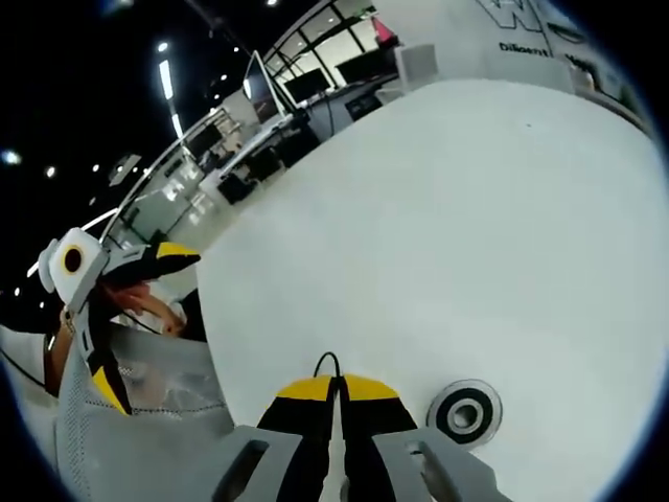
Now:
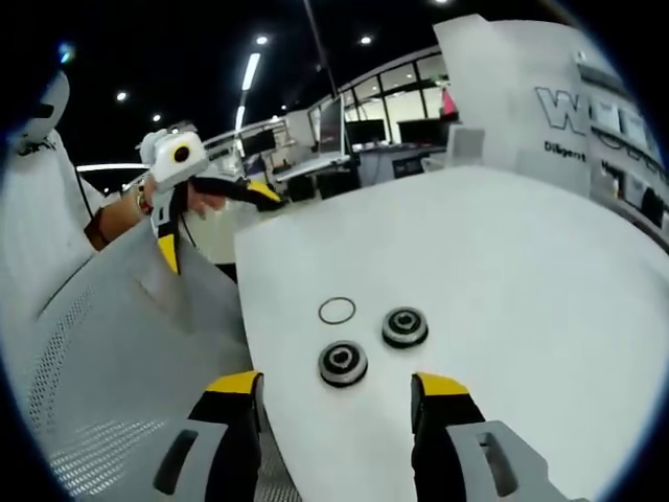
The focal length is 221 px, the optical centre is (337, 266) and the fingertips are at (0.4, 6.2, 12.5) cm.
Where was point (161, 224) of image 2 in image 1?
[89, 356]
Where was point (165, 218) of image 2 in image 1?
[89, 346]
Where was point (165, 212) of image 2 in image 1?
[88, 338]
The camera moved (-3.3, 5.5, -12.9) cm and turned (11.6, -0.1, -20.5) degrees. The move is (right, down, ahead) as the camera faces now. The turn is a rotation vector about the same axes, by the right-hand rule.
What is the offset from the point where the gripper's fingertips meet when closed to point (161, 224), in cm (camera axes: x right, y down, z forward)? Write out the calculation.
In image 1: (89, 356)
Lens distortion: too large to triangulate
Depth by eye ≈ 19.0 cm
Right of the camera ≈ -20.0 cm
Down from the camera ≈ -4.8 cm
Offset = (right, down, depth) - fingertips = (-20.0, -4.8, 19.0) - (0.4, 6.2, 12.5) = (-20.4, -11.0, 6.5) cm
Between the fingers? no
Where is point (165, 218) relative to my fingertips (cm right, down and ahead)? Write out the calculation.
In image 1: (89, 346)
Lens distortion: too large to triangulate
Depth by eye ≈ 19.5 cm
Right of the camera ≈ -19.9 cm
Down from the camera ≈ -5.6 cm
Offset = (right, down, depth) - fingertips = (-19.9, -5.6, 19.5) - (0.4, 6.2, 12.5) = (-20.3, -11.8, 7.0) cm
Between the fingers? no
